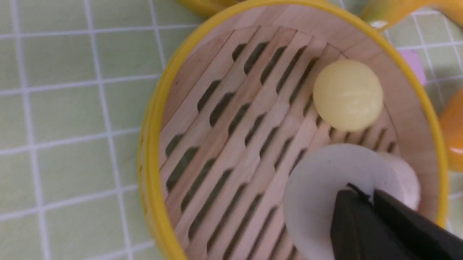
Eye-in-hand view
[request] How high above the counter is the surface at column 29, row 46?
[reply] 0 millimeters
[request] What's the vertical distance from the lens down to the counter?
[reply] 235 millimeters
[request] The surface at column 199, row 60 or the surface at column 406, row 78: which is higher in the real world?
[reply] the surface at column 406, row 78
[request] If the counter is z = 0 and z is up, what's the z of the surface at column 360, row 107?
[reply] 59 millimeters
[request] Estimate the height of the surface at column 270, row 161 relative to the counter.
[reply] 17 millimeters
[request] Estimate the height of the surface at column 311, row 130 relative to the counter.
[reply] 26 millimeters
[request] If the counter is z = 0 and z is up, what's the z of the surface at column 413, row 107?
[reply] 55 millimeters
